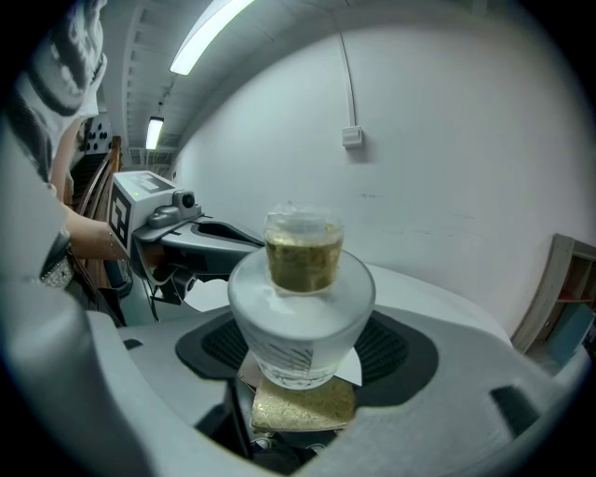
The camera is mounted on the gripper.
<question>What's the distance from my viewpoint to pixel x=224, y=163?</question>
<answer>~118.9 cm</answer>
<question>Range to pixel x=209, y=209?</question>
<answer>~151.7 cm</answer>
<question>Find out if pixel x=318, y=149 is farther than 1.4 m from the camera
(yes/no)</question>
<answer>No</answer>
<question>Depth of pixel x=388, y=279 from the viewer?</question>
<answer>~49.6 cm</answer>
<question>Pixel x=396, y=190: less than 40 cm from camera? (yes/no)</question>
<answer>No</answer>
